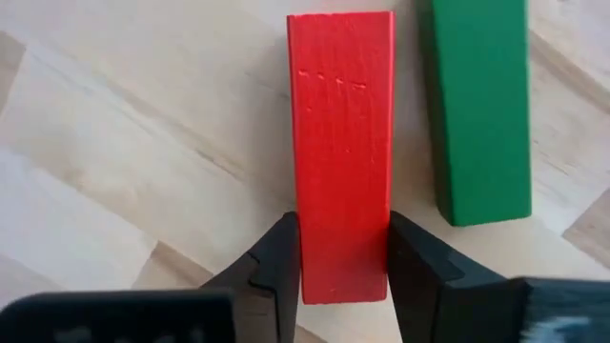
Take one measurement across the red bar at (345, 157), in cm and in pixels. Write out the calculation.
Actual span ≈ 2.7 cm
Edges: (295, 160), (392, 156)
Span in pixels = √((392 - 295)² + (160 - 156)²) = 97 px
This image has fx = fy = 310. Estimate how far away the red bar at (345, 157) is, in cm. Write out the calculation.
Depth = focal length · actual span / span in pixels = 310 · 2.7 / 97 = 8.6 cm
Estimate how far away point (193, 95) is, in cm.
9.7
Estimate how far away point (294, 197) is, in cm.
10.5
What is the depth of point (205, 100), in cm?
9.7
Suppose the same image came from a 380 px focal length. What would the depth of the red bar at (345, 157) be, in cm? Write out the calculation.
Depth = focal length · actual span / span in pixels = 380 · 2.7 / 97 = 10.6 cm
